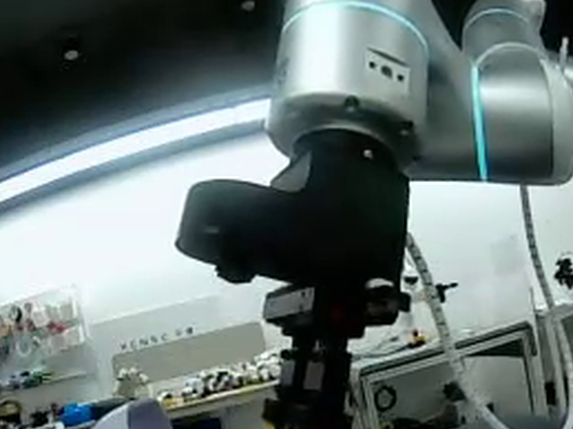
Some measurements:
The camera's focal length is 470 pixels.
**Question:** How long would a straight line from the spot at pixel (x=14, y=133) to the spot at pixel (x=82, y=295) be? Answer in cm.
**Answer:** 137.8 cm.

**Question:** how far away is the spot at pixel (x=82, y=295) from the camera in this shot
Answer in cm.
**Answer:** 310.3 cm.

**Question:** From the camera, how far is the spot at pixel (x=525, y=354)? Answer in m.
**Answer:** 2.216 m.

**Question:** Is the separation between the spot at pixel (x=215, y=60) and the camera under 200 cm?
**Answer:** No.

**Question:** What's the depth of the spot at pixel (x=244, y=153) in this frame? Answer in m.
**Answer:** 3.478 m.

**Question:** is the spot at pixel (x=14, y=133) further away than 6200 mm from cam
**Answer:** No.

